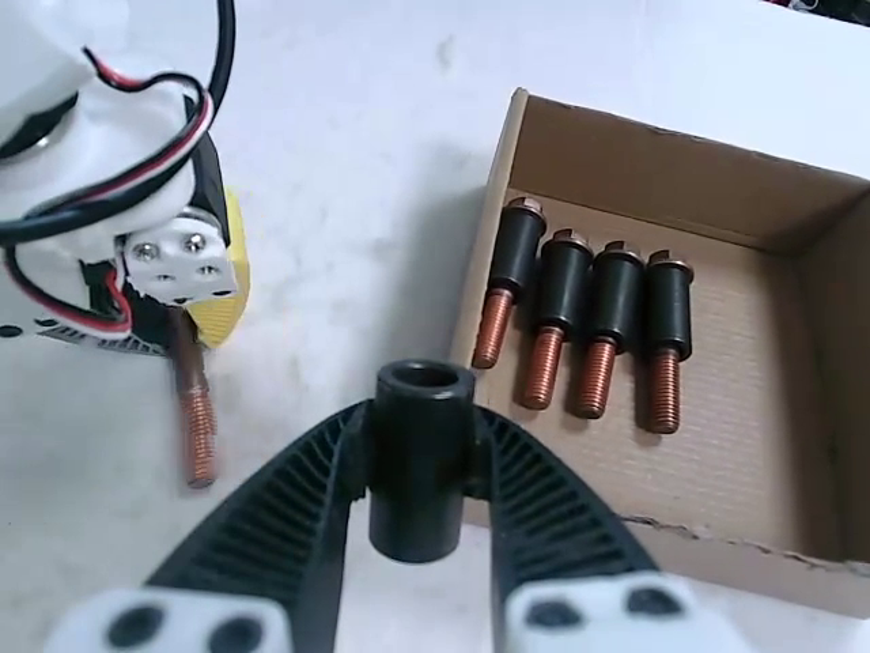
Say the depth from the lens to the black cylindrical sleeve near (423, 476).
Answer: Its depth is about 12.0cm.
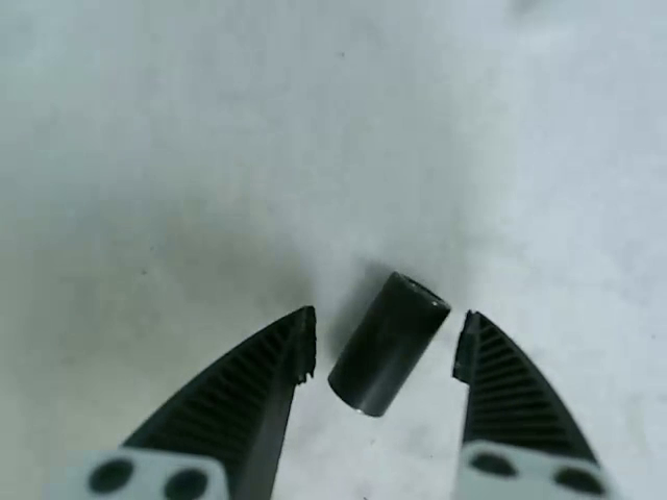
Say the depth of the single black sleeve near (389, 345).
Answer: Its depth is about 11.9cm.
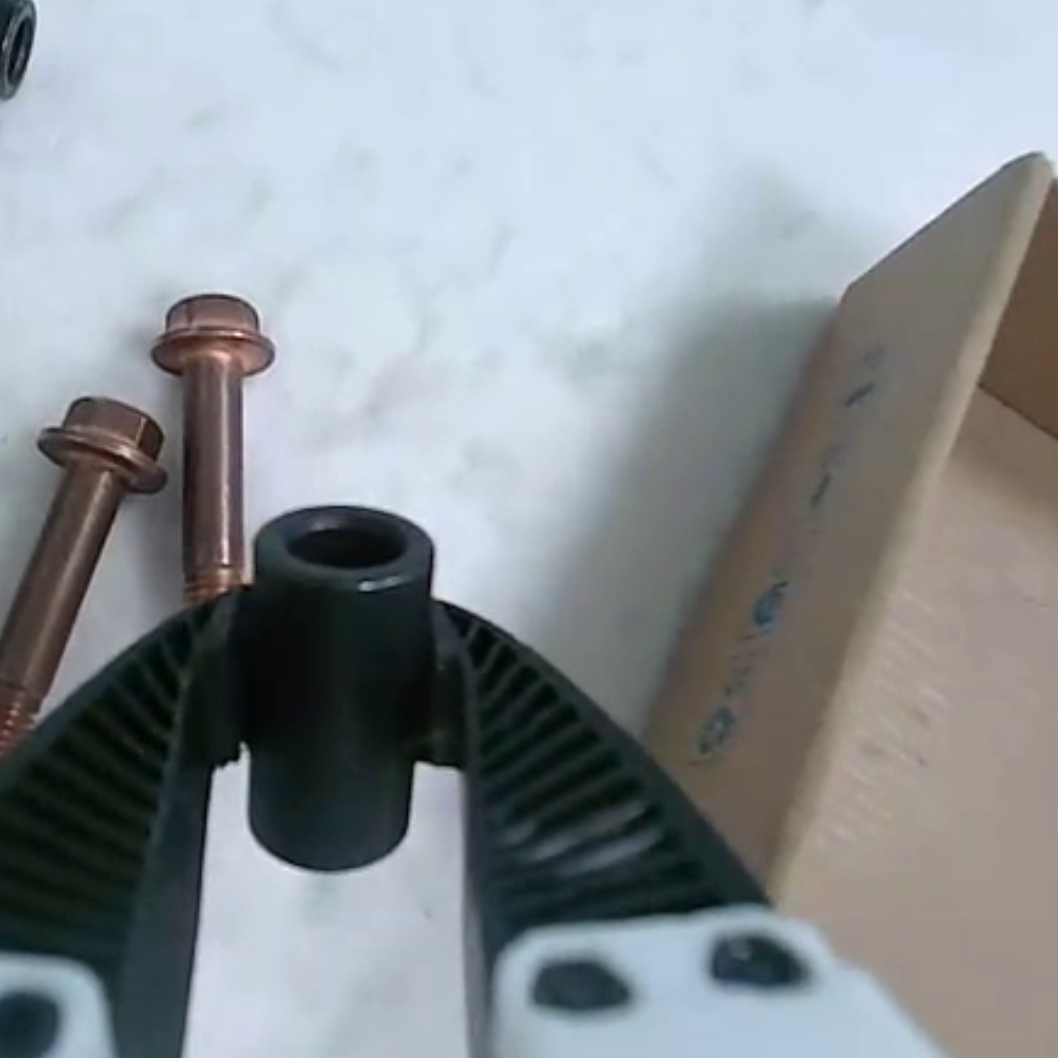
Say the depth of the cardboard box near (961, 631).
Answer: Its depth is about 22.1cm.
